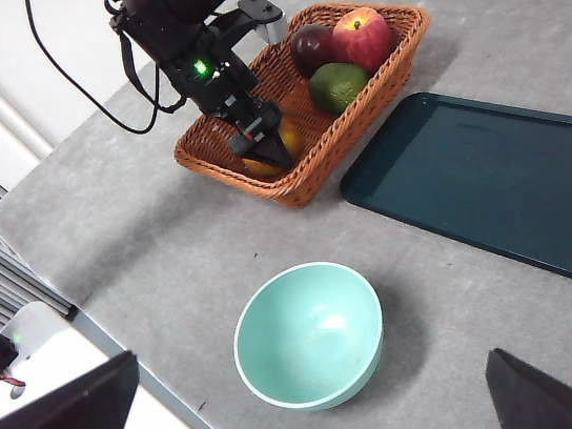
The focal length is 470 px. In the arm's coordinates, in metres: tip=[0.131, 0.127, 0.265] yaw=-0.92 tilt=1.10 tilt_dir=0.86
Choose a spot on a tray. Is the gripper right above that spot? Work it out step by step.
Tray: pixel (505, 180)
Going straight down, the gripper lands: below the picture
Gap right in the picture: about 0.095 m
Gap up in the picture: about 0.275 m
Picture right, in the arm's axes = (cos(yaw), sin(yaw)) = (cos(-0.92), sin(-0.92)) = (0.606, -0.796)
Picture up, in the arm's axes = (-sin(yaw), cos(yaw)) = (0.796, 0.606)
Move = gap right * picture right + gap up * picture up = 0.095 * (0.606, -0.796) + 0.275 * (0.796, 0.606) = (0.276, 0.091) m
Goal = tip + move = (0.131, 0.127) + (0.276, 0.091) = (0.407, 0.218) m
Length of the move = sqrt(0.276^2 + 0.091^2) = 0.291 m
Lined up (within 0.02 m)? 0.291 >= 0.02, so no
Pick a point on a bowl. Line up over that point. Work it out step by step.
Bowl: pixel (310, 334)
Going straight down, the gripper lands: below the picture
Gap right in the picture: about -0.096 m
Gap up in the picture: about 0.151 m
Picture right, in the arm's axes = (cos(yaw), sin(yaw)) = (cos(-0.92), sin(-0.92)) = (0.606, -0.796)
Picture up, in the arm's axes = (-sin(yaw), cos(yaw)) = (0.796, 0.606)
Move = gap right * picture right + gap up * picture up = -0.096 * (0.606, -0.796) + 0.151 * (0.796, 0.606) = (0.062, 0.168) m
Goal = tip + move = (0.131, 0.127) + (0.062, 0.168) = (0.193, 0.295) m
Length of the move = sqrt(0.062^2 + 0.168^2) = 0.179 m
Lined up already (within 0.02 m)? 0.179 >= 0.02, so no
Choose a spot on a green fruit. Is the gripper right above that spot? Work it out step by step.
Green fruit: pixel (339, 86)
Going straight down, the gripper lands: below the picture
Gap right in the picture: about -0.040 m
Gap up in the picture: about 0.413 m
Picture right, in the arm's axes = (cos(yaw), sin(yaw)) = (cos(-0.92), sin(-0.92)) = (0.606, -0.796)
Picture up, in the arm's axes = (-sin(yaw), cos(yaw)) = (0.796, 0.606)
Move = gap right * picture right + gap up * picture up = -0.040 * (0.606, -0.796) + 0.413 * (0.796, 0.606) = (0.305, 0.282) m
Goal = tip + move = (0.131, 0.127) + (0.305, 0.282) = (0.436, 0.409) m
Length of the move = sqrt(0.305^2 + 0.282^2) = 0.415 m
Lined up (within 0.02 m)? 0.415 >= 0.02, so no
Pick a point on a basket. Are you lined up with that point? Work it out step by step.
Basket: pixel (304, 174)
Going straight down, the gripper lands: below the picture
Gap right in the picture: about -0.080 m
Gap up in the picture: about 0.288 m
Picture right, in the arm's axes = (cos(yaw), sin(yaw)) = (cos(-0.92), sin(-0.92)) = (0.606, -0.796)
Picture up, in the arm's axes = (-sin(yaw), cos(yaw)) = (0.796, 0.606)
Move = gap right * picture right + gap up * picture up = -0.080 * (0.606, -0.796) + 0.288 * (0.796, 0.606) = (0.181, 0.238) m
Goal = tip + move = (0.131, 0.127) + (0.181, 0.238) = (0.312, 0.365) m
Length of the move = sqrt(0.181^2 + 0.238^2) = 0.299 m
Lined up (within 0.02 m)? 0.299 >= 0.02, so no
